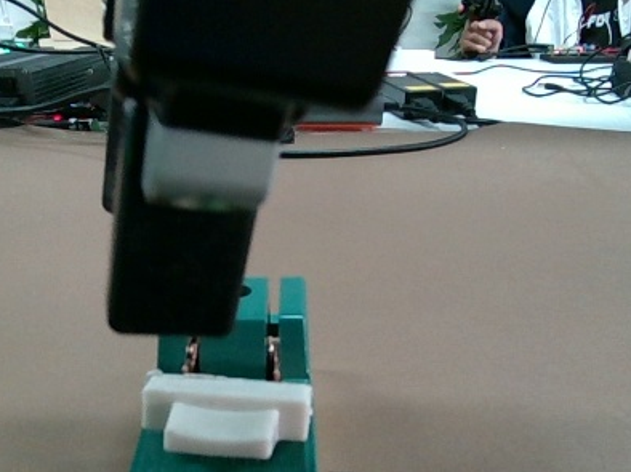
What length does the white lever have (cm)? 3.7
